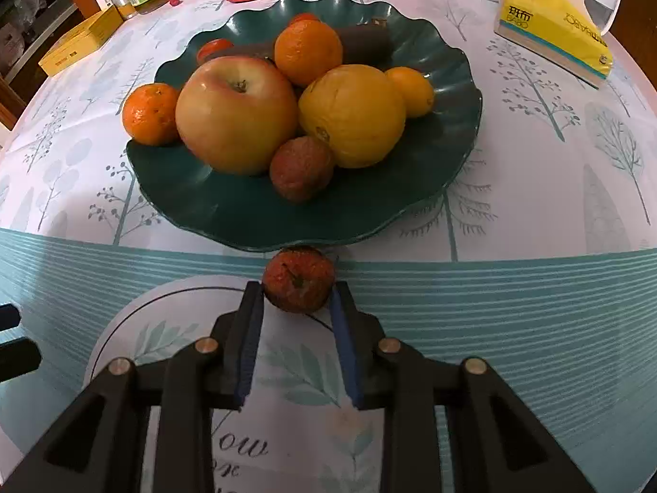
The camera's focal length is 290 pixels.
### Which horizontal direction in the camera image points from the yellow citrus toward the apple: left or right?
left

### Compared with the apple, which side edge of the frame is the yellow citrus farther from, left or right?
left

